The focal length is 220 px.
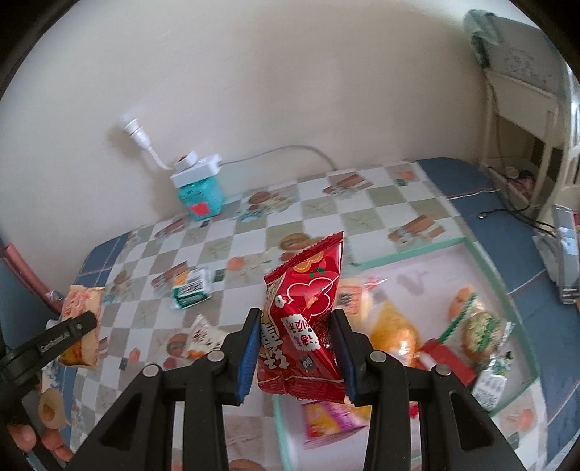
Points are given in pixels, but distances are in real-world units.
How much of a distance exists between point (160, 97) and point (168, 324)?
1.486 feet

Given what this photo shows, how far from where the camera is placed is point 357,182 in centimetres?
43.8

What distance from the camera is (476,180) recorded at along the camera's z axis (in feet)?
1.225

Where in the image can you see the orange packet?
[82,301]

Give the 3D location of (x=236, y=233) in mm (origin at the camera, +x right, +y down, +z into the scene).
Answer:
(-110, -42, 417)

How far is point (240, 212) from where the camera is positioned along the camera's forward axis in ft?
1.520

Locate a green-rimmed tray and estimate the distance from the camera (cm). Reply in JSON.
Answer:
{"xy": [410, 253], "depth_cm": 26.9}

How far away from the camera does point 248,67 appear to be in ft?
1.013

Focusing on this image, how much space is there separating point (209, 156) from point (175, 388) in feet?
1.599

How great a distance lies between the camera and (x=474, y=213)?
313 mm

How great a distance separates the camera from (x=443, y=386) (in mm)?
55

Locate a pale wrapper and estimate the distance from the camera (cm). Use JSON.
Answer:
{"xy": [203, 335], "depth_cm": 26.1}

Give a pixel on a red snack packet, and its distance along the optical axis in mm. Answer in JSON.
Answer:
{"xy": [305, 319], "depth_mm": 98}

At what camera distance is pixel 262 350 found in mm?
110

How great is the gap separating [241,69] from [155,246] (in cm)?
44.0

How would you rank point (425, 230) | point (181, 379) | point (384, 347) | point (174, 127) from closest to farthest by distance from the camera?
point (181, 379), point (384, 347), point (425, 230), point (174, 127)

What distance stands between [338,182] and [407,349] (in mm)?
371

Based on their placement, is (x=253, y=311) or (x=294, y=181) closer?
(x=253, y=311)

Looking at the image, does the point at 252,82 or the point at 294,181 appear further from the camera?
the point at 294,181

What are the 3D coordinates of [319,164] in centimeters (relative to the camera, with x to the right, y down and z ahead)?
(6.0, -21.0, 48.2)

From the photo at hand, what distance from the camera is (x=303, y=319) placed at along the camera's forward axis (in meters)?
0.097
